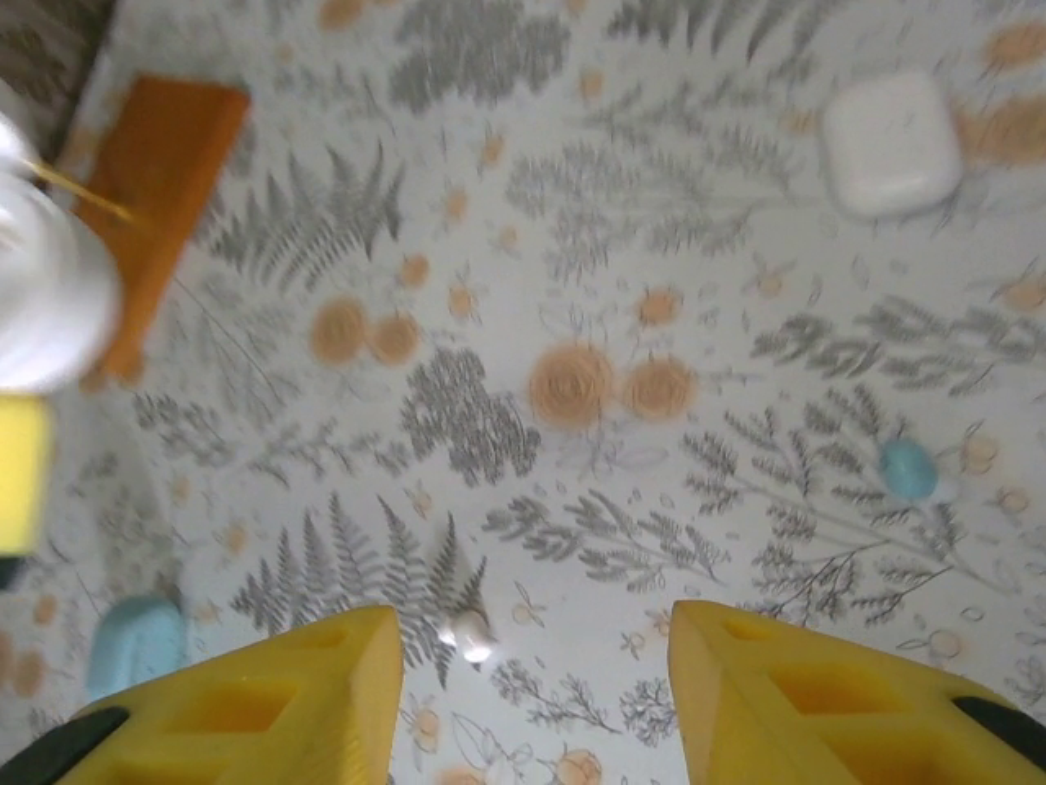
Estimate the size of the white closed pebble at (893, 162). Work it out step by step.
Real size ≈ 5.7 cm
Edge pixels: (877, 77), (904, 215)
Apparent size = √((904 − 877)² + (215 − 77)²) = 141 px
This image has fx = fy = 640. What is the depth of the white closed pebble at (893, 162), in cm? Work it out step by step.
Distance = focal length × real size / apparent size = 640 × 5.7 / 141 = 25.9 cm
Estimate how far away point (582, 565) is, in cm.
27.6
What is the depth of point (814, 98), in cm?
28.2
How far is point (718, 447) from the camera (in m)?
0.265
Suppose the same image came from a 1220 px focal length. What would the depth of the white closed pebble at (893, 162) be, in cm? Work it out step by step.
Distance = focal length × real size / apparent size = 1220 × 5.7 / 141 = 49.3 cm
